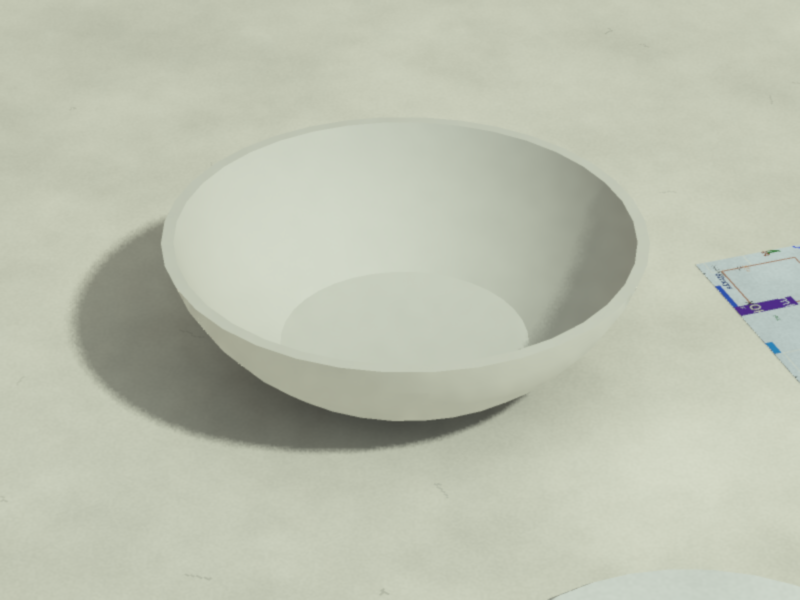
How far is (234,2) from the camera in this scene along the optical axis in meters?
0.688

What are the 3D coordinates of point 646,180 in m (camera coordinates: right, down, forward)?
(0.072, -0.035, 0.588)

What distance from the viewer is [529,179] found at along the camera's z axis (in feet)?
1.753

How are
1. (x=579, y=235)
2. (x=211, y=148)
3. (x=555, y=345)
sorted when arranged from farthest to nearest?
(x=211, y=148), (x=579, y=235), (x=555, y=345)

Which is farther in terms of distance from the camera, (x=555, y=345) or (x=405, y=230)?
(x=405, y=230)

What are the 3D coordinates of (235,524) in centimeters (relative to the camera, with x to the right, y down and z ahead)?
(-3.7, 5.1, 45.7)

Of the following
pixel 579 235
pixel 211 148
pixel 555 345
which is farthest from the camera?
pixel 211 148

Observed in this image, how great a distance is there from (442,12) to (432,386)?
260mm

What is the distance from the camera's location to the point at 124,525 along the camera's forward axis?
456 mm

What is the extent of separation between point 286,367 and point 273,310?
0.065 meters

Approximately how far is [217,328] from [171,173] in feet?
0.451

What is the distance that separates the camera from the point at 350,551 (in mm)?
449

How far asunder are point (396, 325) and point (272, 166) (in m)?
0.055

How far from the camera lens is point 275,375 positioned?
0.461 metres

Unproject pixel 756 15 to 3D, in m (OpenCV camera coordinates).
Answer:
(0.120, -0.096, 0.682)

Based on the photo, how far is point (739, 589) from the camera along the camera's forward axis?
0.278 m

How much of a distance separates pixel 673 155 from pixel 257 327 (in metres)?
0.157

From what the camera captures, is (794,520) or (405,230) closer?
(794,520)

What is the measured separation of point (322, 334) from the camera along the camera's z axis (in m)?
0.513

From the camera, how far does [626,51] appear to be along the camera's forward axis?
2.160ft

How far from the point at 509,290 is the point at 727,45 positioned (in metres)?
0.176

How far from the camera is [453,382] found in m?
0.450

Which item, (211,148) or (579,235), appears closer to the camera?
(579,235)
